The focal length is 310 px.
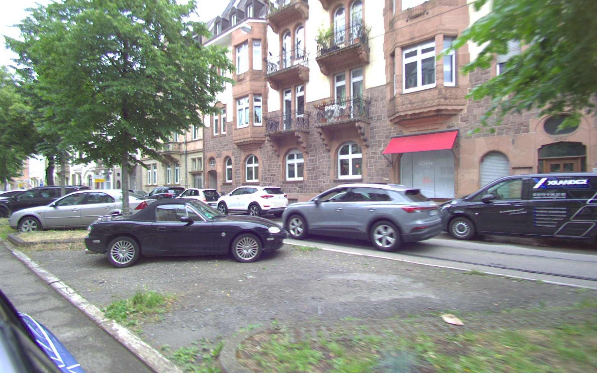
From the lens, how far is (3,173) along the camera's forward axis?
976 inches

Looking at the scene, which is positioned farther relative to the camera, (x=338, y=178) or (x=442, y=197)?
(x=338, y=178)

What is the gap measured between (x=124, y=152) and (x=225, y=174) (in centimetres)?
1523

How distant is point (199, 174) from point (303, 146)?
1219 cm

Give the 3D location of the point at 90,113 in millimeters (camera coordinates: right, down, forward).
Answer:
(-5669, -1956, 8660)

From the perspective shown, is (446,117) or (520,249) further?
(446,117)

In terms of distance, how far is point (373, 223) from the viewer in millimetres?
7528

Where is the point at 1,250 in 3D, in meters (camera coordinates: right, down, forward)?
(-7.15, 1.56, 7.60)

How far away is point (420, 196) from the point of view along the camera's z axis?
6.98 m

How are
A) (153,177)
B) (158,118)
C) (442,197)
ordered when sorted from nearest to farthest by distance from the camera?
(442,197), (158,118), (153,177)

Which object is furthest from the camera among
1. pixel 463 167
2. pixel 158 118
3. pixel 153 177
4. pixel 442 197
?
pixel 153 177

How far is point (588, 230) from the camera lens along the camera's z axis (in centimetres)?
716

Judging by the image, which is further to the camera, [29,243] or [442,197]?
[29,243]

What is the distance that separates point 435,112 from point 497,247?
7.41 m

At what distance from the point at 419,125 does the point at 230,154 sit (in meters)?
14.0

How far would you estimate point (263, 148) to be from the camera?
21067 mm

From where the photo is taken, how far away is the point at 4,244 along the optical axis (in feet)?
27.2

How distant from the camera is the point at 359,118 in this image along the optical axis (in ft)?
49.5

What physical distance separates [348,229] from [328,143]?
994 cm

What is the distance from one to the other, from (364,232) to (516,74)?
536cm

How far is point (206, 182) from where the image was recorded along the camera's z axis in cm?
2564

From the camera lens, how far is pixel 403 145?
13956 millimetres

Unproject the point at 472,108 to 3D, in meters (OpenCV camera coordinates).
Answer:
(7.41, -3.08, 12.84)
